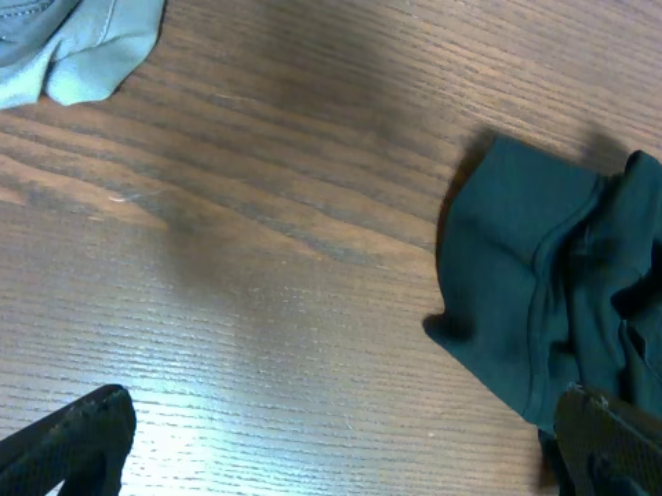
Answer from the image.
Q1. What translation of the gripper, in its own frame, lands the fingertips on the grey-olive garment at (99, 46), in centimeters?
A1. Left 11 centimeters, up 7 centimeters, forward 14 centimeters.

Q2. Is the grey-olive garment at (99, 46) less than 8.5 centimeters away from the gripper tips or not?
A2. No.

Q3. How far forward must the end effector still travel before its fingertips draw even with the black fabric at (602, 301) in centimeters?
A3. 14 centimeters.

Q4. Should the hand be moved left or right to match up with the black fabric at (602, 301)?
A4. Right.

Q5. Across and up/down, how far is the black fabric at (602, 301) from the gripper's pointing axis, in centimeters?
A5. Right 14 centimeters, down 6 centimeters.

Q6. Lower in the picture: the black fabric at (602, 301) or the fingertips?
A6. The fingertips.

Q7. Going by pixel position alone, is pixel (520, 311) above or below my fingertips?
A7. Above.

